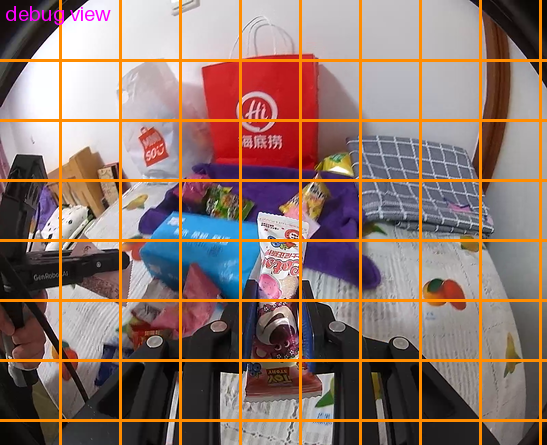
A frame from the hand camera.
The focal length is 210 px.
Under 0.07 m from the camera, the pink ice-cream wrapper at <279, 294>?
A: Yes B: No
B
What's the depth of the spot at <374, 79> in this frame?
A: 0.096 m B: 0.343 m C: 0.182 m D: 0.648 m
B
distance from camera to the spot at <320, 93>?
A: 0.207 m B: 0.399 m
B
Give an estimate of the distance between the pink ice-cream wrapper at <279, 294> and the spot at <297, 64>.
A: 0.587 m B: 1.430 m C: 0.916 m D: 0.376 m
D
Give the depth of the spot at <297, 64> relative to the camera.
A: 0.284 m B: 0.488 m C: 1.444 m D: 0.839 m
A
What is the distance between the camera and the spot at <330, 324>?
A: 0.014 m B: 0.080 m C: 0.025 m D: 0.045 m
B
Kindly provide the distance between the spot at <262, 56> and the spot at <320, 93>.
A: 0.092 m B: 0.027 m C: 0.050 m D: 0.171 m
D
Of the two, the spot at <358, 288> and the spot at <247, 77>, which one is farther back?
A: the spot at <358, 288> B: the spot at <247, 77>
B
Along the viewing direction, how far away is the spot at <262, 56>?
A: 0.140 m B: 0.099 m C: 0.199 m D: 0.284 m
D
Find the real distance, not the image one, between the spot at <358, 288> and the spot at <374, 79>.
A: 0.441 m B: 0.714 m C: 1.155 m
A
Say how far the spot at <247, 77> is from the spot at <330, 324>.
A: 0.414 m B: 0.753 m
A
